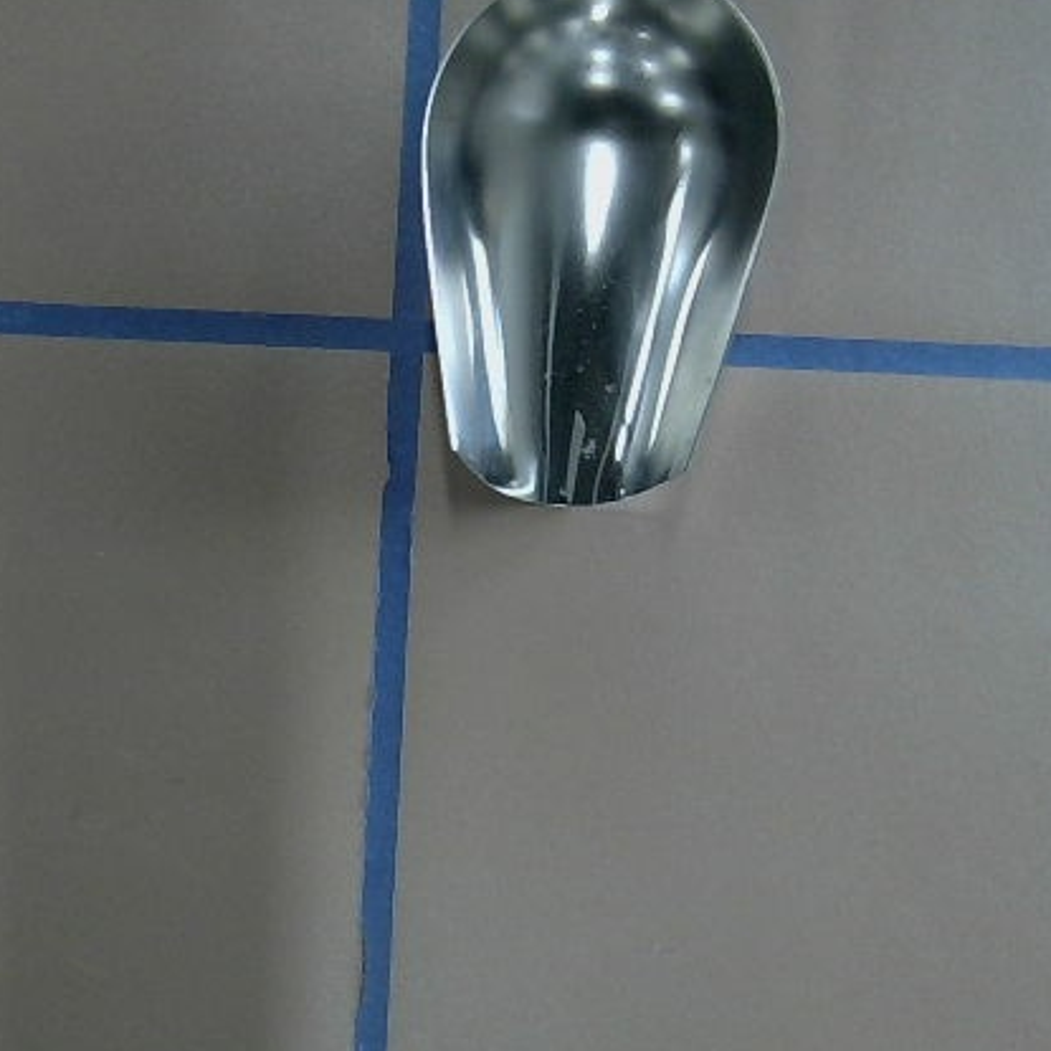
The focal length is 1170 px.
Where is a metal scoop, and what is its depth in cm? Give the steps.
Location: (598, 138)
Edge pixels: (426, 215), (763, 215)
Size in the image = 763 - 426 = 337 px
Actual size ≈ 9.2 cm
Distance from the camera = focal length · actual size / size in the image = 1170 · 9.2 / 337 = 31.9 cm
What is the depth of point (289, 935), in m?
0.354
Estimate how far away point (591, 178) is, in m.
0.327
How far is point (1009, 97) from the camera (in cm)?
35.6
